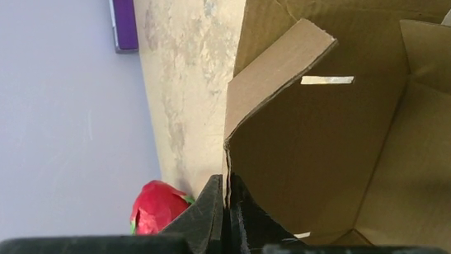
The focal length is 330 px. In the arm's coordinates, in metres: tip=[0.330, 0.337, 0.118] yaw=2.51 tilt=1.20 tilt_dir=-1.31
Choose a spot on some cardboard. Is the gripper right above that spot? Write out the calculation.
Cardboard: pixel (375, 159)
Spot straight below the gripper: (359, 159)
Error right in the picture: about -0.002 m
Error up in the picture: about -0.003 m
Picture right, in the arm's axes = (cos(yaw), sin(yaw)) = (cos(2.51), sin(2.51)) = (-0.807, 0.590)
Picture up, in the arm's axes = (-sin(yaw), cos(yaw)) = (-0.590, -0.807)
Move = error right * picture right + error up * picture up = -0.002 * (-0.807, 0.590) + (-0.003) * (-0.590, -0.807) = (0.003, 0.001) m
New position = tip + move = (0.330, 0.337) + (0.003, 0.001) = (0.333, 0.338) m
Length of the move = sqrt(0.003^2 + 0.001^2) = 0.003 m
Lined up (within 0.02 m)? 0.003 < 0.02, so yes
